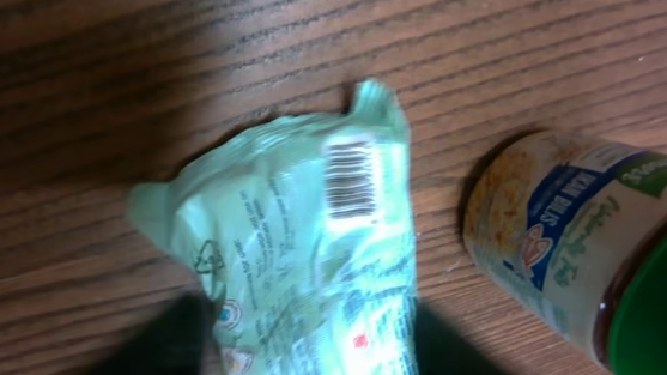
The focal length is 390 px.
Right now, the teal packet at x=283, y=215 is 0.025 m from the gripper tips.
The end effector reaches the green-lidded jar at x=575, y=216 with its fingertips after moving 0.081 m right, 0.011 m up and 0.026 m forward.
